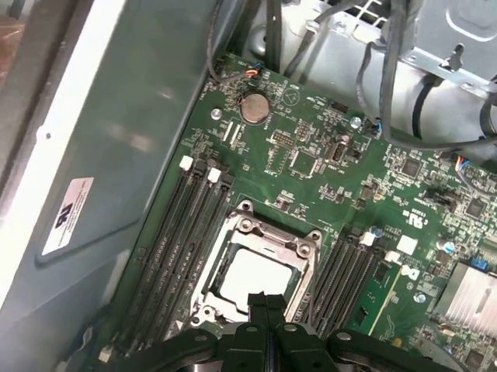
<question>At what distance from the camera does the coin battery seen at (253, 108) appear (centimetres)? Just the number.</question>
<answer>21.9</answer>
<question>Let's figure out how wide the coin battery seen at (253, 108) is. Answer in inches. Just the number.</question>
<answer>0.8</answer>
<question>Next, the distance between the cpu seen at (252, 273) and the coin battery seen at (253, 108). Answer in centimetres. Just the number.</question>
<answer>11.9</answer>
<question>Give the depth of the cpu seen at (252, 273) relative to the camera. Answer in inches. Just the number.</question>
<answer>8.8</answer>
